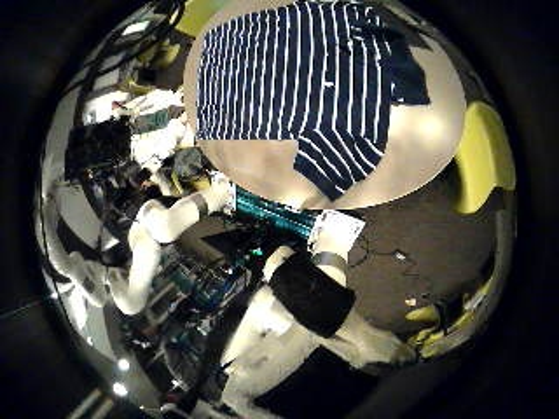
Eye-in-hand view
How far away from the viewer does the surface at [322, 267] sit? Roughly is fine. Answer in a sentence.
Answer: Its depth is about 10 inches.
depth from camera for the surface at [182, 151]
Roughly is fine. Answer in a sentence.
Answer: I'd say 48 inches.
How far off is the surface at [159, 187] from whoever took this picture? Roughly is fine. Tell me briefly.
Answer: 45 inches from the camera.
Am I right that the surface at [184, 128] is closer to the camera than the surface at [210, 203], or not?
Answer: No.
